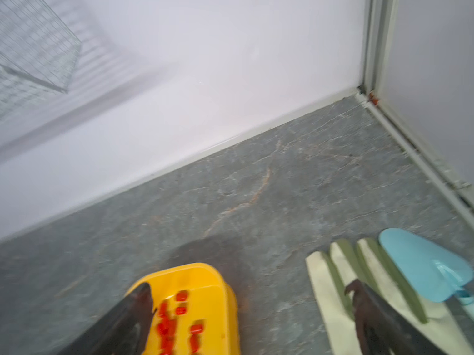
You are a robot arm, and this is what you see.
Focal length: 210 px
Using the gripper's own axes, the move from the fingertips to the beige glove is 20 centimetres right, 15 centimetres down and 7 centimetres forward.
